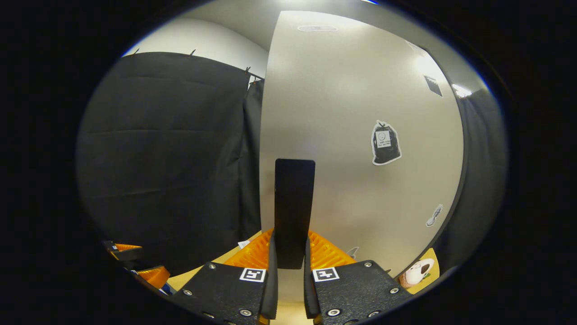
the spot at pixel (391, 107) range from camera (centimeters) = 14.1
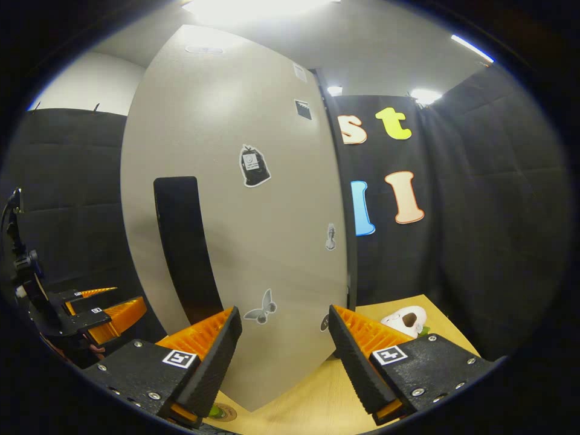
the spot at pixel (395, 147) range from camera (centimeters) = 87.5
